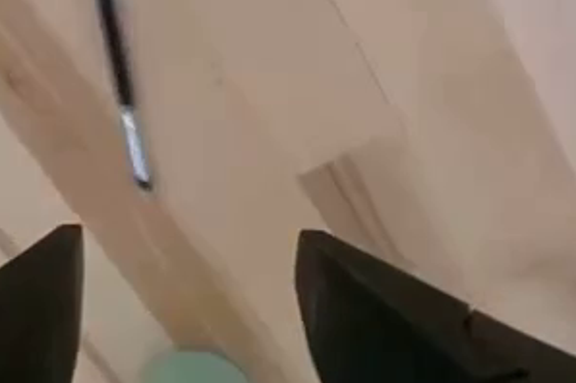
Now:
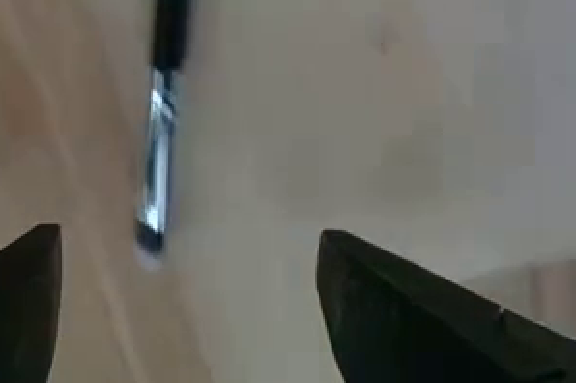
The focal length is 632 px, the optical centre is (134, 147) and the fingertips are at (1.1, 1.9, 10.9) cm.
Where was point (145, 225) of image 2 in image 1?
[139, 179]
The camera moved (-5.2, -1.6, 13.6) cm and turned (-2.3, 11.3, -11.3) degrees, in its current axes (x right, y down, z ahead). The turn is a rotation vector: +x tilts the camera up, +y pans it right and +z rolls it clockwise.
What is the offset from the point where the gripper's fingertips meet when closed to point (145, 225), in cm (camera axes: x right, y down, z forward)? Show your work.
In image 1: (139, 179)
Lens distortion: small
With the camera's turn undone = (139, 179) rotated by (2.3, -11.3, 11.3) degrees = (10, 142)
Disparity in x = 10 - 145 = -135 px
Pixels from centre = 10 - 134 = -124 px
Depth = (focal length * move right - pixels from centre * move ahead) / disparity = (632 * (-5.2) - (-124) * 13.6) / (-135) = (-3286.4 - (-1686.4)) / (-135) = -1600 / (-135) = 11.9 cm
Right of the camera = (x - centre x) * depth / focal length = (145 - 134) * 11.9 / 632 = 0.2 cm
Down from the camera = (y - centre y) * depth / focal length = (225 - 147) * 11.9 / 632 = 1.5 cm
Offset = (right, down, depth) - fingertips = (0.2, 1.5, 11.9) - (1.1, 1.9, 10.9) = (-0.9, -0.4, 1.0) cm
Would closing now pinch that exact spot? maybe
